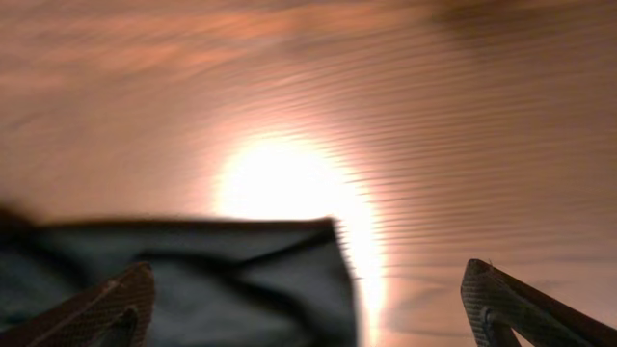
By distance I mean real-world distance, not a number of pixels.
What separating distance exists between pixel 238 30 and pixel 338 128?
0.268 feet

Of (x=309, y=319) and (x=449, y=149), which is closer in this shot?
(x=449, y=149)

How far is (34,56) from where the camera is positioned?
0.635ft

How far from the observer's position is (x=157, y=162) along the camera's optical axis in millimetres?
213

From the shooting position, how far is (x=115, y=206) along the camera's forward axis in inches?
9.03

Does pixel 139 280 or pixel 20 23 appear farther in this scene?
pixel 20 23

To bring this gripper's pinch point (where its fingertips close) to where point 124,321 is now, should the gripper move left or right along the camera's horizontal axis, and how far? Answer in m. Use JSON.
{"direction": "left", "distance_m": 0.048}

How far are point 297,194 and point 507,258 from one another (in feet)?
0.51

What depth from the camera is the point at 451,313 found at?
0.786 ft

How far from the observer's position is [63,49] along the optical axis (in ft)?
0.62

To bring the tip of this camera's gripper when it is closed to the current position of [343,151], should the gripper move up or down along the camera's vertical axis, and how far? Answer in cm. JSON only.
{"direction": "up", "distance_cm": 4.8}

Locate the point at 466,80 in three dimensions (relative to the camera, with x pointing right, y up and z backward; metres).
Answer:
(0.092, 0.053, -0.178)

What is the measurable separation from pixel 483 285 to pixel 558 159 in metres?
0.15

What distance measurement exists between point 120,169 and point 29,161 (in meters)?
0.07

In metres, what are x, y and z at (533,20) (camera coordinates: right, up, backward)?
(0.121, 0.081, -0.165)

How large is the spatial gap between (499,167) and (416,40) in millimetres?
95

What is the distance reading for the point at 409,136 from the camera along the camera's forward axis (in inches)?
7.59

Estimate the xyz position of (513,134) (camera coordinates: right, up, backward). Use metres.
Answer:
(0.125, 0.023, -0.187)

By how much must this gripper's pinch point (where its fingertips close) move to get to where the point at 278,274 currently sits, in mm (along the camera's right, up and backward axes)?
(-21, -43, -144)

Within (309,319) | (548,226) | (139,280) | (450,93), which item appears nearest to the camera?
(139,280)

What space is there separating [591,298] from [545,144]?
0.13m

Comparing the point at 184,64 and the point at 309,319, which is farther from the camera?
the point at 309,319

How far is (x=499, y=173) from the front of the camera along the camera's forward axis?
196 mm

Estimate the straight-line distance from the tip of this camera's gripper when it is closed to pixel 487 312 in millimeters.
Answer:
50

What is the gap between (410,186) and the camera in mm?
204

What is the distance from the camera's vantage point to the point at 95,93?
0.20 meters

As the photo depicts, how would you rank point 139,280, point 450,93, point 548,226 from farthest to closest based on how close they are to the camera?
point 548,226, point 450,93, point 139,280
